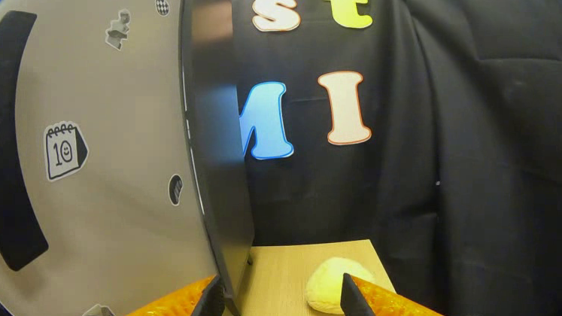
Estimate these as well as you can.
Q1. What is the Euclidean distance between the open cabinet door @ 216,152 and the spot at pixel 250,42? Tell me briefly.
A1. 64.1 centimeters or so.

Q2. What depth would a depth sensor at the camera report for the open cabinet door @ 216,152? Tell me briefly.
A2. The camera is 44.8 centimeters from the open cabinet door @ 216,152.

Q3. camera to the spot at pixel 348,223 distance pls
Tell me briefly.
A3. About 84.2 centimeters.

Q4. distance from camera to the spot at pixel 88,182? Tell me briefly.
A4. It's roughly 15.6 centimeters from the lens.

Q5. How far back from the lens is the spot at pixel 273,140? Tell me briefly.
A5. Depth: 83.7 centimeters.

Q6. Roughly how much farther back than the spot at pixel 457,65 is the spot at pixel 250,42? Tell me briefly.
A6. About 22.9 centimeters further away.

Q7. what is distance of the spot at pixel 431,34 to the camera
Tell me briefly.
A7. The depth is 69.0 centimeters.

